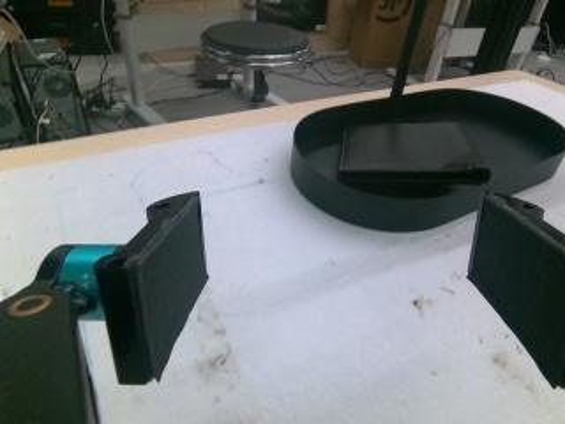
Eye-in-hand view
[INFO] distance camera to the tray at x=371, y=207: 26.4 centimeters.
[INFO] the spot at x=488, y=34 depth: 129.5 centimeters.
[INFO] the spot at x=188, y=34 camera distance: 168.2 centimeters.
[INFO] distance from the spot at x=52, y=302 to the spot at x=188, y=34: 183.5 centimeters.
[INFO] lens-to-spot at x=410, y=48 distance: 35.2 centimeters.
